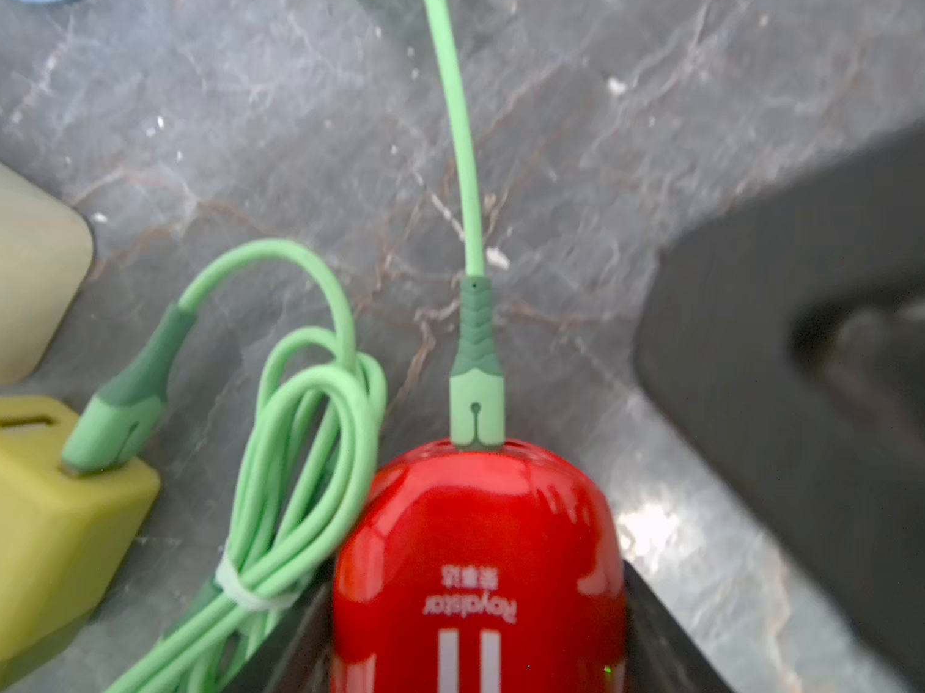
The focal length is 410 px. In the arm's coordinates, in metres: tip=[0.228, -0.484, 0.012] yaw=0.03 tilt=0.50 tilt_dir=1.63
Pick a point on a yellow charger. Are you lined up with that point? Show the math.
Yellow charger: pixel (10, 516)
Going straight down, the gripper lands at: (478, 574)
Gap right in the image: about -0.090 m
Gap up in the image: about 0.019 m
Image right, in the arm's axes = (cos(yaw), sin(yaw)) = (cos(0.03), sin(0.03)) = (1.000, 0.030)
Image up, in the arm's axes = (-sin(yaw), cos(yaw)) = (-0.030, 1.000)
Move = gap right * image right + gap up * image up = -0.090 * (1.000, 0.030) + 0.019 * (-0.030, 1.000) = (-0.091, 0.016) m
Goal = tip + move = (0.228, -0.484) + (-0.091, 0.016) = (0.137, -0.468) m
Length of the move = sqrt((-0.091)^2 + 0.016^2) = 0.092 m
Lined up (within 0.02 m)? 0.092 >= 0.02, so no
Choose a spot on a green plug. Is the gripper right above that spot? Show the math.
Green plug: pixel (477, 391)
Going straight down, the gripper lands at: (478, 574)
Gap right in the image: about 0.001 m
Gap up in the image: about 0.041 m
Image right, in the arm's axes = (cos(yaw), sin(yaw)) = (cos(0.03), sin(0.03)) = (1.000, 0.030)
Image up, in the arm's axes = (-sin(yaw), cos(yaw)) = (-0.030, 1.000)
Move = gap right * image right + gap up * image up = 0.001 * (1.000, 0.030) + 0.041 * (-0.030, 1.000) = (0.000, 0.041) m
Goal = tip + move = (0.228, -0.484) + (0.000, 0.041) = (0.228, -0.443) m
Length of the move = sqrt(0.000^2 + 0.041^2) = 0.041 m
Lined up (within 0.02 m)? 0.041 >= 0.02, so no
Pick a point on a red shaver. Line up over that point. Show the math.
Red shaver: pixel (477, 544)
Going straight down, the gripper lands at: (478, 574)
Gap right in the image: about 0.001 m
Gap up in the image: about 0.019 m
Image right, in the arm's axes = (cos(yaw), sin(yaw)) = (cos(0.03), sin(0.03)) = (1.000, 0.030)
Image up, in the arm's axes = (-sin(yaw), cos(yaw)) = (-0.030, 1.000)
Move = gap right * image right + gap up * image up = 0.001 * (1.000, 0.030) + 0.019 * (-0.030, 1.000) = (0.000, 0.019) m
Goal = tip + move = (0.228, -0.484) + (0.000, 0.019) = (0.228, -0.465) m
Length of the move = sqrt(0.000^2 + 0.019^2) = 0.019 m
Lined up to begin with (within 0.02 m)? 0.019 < 0.02, so yes
